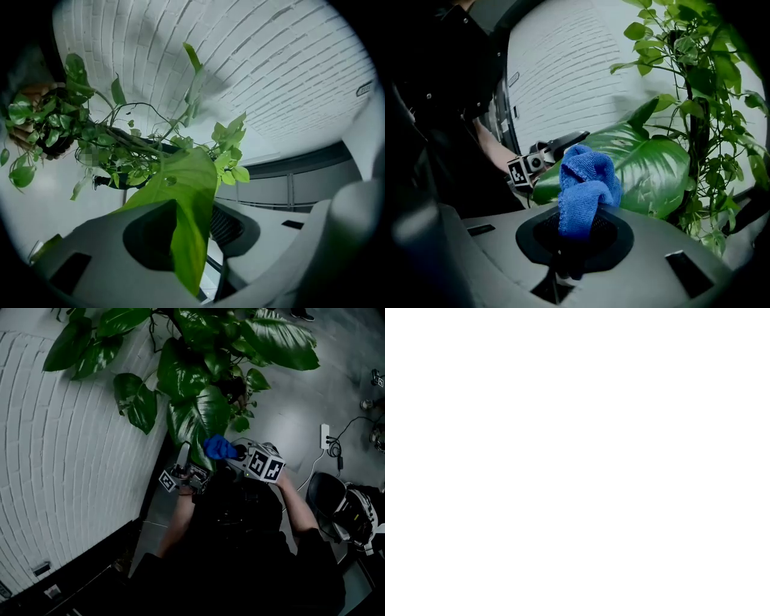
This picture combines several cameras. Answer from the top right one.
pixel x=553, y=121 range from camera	0.83 m.
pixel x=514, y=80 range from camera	0.89 m.
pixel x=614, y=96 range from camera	0.55 m.
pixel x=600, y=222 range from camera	0.07 m.
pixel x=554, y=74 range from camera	0.67 m.
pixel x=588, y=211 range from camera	0.07 m.
